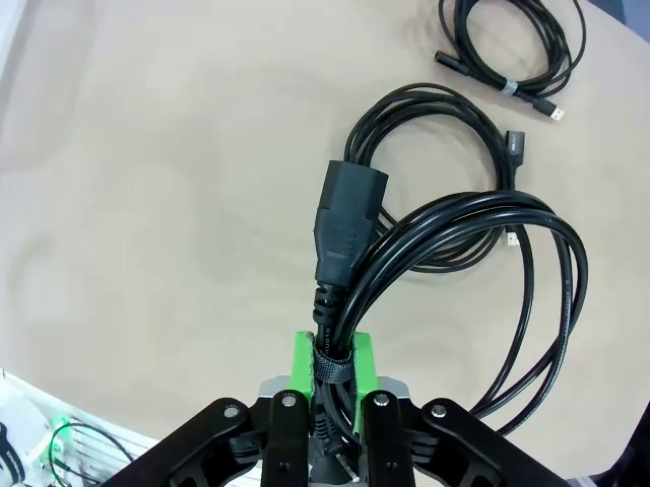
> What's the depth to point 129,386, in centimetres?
The camera is 34.1 centimetres from point 129,386.
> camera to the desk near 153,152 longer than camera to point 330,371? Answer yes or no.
yes
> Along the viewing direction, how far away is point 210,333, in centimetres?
About 32.6 centimetres.
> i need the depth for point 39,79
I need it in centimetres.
Close to 28.0 centimetres.
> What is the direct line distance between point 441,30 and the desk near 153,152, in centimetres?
That's roughly 27.5 centimetres.
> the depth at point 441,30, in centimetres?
Approximately 27.3 centimetres.
